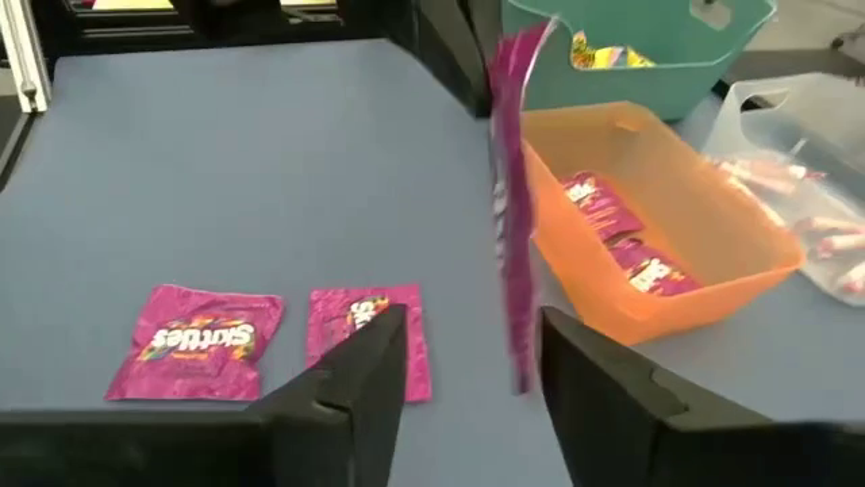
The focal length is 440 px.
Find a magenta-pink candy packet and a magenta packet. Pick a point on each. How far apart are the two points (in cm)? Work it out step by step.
Magenta-pink candy packet: pixel (611, 218), depth ≈ 35.5 cm
Magenta packet: pixel (206, 330), depth ≈ 25.9 cm
Difference across the image ≈ 28.7 cm
Depth difference = 35.5 - 25.9 = 9.6 cm
Distance = √(difference across the image² + depth difference²) = √(28.7² + 9.6²) = 30.3 cm
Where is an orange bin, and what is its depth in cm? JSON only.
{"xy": [710, 229], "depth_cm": 31.9}
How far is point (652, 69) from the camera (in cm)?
39.9
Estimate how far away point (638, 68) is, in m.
0.39
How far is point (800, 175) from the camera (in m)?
0.41
